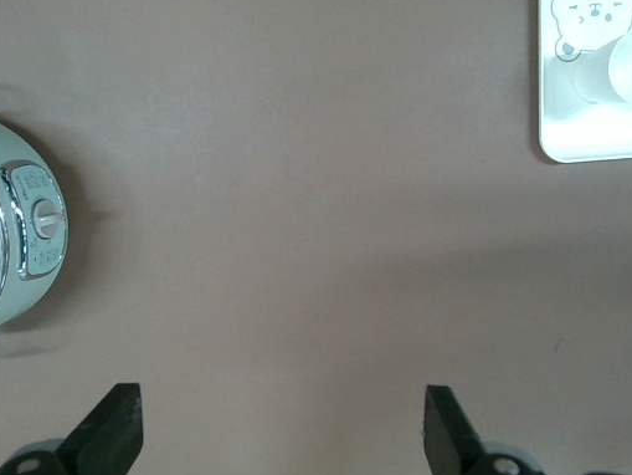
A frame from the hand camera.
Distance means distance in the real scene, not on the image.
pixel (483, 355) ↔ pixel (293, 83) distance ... 16.2 inches
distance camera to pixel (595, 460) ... 25.4 inches
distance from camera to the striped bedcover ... no striped bedcover in view
